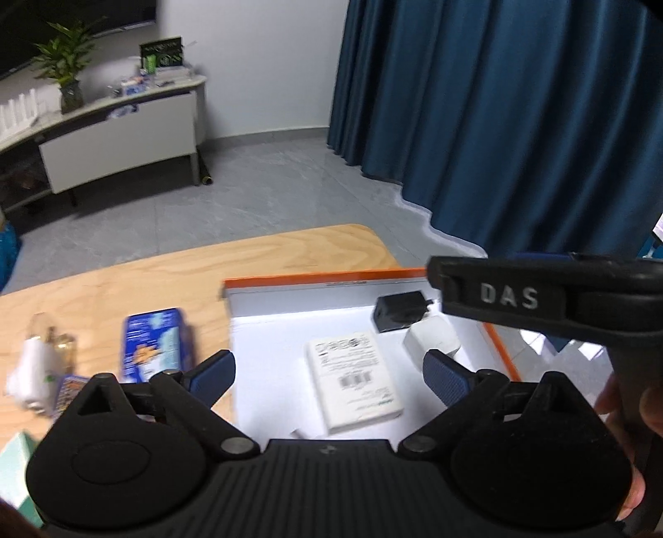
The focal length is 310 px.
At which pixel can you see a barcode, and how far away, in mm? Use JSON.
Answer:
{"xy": [352, 381], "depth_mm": 232}

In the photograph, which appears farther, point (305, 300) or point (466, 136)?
point (466, 136)

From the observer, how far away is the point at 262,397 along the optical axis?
9.47 inches

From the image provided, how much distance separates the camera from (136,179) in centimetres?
123.3

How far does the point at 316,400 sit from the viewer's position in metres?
0.24

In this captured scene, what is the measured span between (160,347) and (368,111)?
1435 mm

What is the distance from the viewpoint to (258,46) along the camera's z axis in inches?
45.77

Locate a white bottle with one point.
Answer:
[31,373]

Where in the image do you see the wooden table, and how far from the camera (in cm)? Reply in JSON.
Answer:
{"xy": [207, 269], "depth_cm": 33.9}

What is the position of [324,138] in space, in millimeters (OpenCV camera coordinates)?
(-35, -891, 1754)

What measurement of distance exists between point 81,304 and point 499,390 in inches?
15.59

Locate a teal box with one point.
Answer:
(17, 459)

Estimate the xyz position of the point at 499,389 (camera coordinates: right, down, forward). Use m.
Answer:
(0.052, 0.033, 0.081)

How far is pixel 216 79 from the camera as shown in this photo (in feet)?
3.98

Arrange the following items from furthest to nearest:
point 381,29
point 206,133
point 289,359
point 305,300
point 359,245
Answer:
point 206,133 → point 381,29 → point 359,245 → point 305,300 → point 289,359

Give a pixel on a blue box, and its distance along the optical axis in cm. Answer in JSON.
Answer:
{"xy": [153, 344], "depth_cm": 22.5}

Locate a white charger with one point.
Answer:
(431,342)

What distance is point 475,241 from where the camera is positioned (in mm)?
1093

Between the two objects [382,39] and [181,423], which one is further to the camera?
[382,39]

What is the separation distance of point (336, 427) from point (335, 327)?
4.26 inches

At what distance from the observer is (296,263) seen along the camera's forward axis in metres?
0.36

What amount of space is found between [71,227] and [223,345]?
125.3 cm

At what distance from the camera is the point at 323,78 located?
56.49 inches
